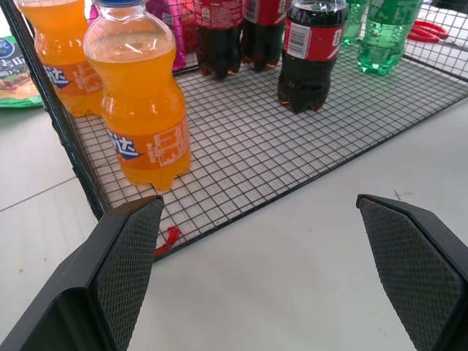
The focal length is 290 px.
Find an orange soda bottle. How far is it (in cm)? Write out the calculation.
Position in the image: (140, 102)
Edges: (102, 100), (180, 87)
Size in the image = √((180 - 102)² + (100 - 87)²) = 79 px
Real size ≈ 5.5 cm
Distance = focal length · real size / size in the image = 290 · 5.5 / 79 = 20.2 cm
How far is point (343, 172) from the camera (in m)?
0.270
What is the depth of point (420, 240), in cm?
7.1
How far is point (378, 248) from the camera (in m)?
0.092
